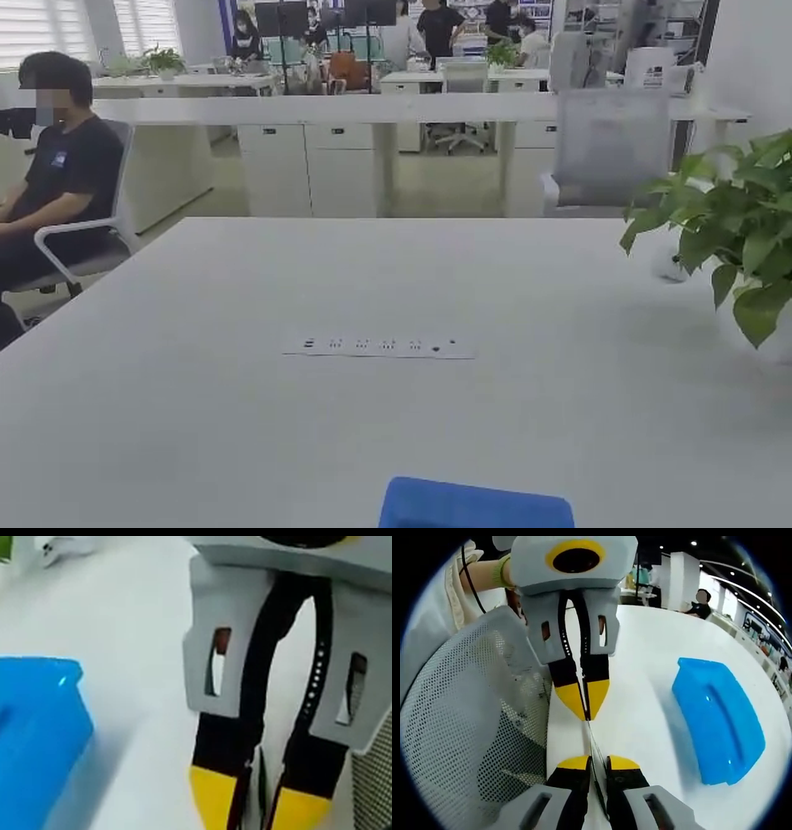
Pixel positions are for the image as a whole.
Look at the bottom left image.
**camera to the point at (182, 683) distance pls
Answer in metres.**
0.232

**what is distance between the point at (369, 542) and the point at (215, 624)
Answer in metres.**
0.063

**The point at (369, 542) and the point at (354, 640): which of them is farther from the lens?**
point at (354, 640)

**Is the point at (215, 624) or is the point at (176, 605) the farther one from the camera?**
point at (176, 605)

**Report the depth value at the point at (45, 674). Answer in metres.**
0.186

